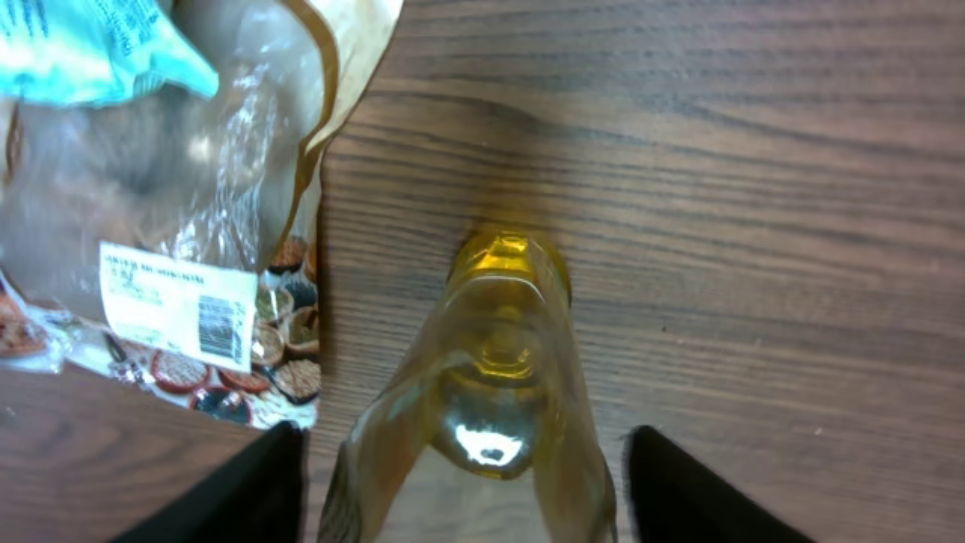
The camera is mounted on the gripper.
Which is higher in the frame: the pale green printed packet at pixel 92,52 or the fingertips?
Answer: the pale green printed packet at pixel 92,52
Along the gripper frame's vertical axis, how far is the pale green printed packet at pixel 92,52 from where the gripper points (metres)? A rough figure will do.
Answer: up 0.07 m
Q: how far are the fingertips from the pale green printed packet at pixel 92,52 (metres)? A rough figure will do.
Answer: 0.15 m
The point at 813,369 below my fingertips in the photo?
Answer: no
